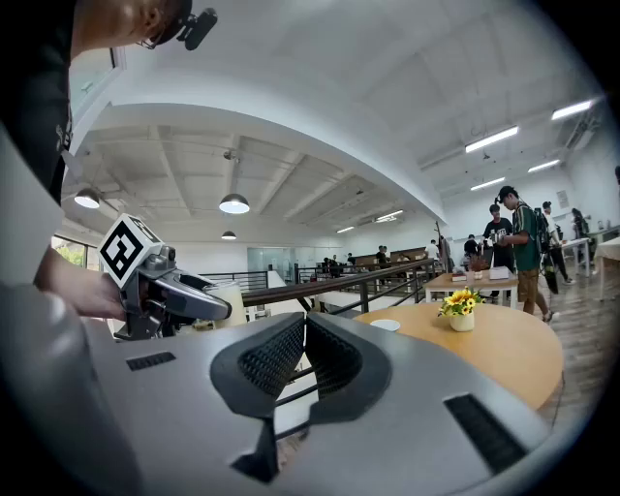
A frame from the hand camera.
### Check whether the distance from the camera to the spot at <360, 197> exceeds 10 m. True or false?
False

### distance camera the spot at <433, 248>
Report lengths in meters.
4.62 m

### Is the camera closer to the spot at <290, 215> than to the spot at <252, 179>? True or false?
False

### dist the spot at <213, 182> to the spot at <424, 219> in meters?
7.93 m

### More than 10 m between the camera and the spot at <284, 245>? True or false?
False

